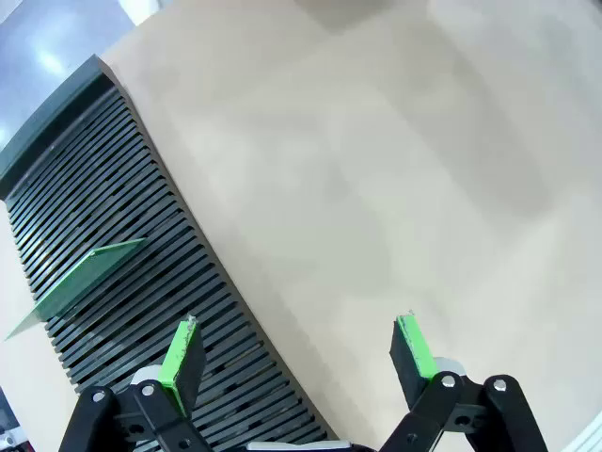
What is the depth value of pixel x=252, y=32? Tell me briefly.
Roughly 11.0 in.
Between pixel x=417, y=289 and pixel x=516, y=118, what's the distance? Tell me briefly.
6.9 in or so.
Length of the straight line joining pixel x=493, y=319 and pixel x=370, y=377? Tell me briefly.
It comes to 4.1 in.
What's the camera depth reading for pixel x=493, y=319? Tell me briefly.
Roughly 9.0 in.
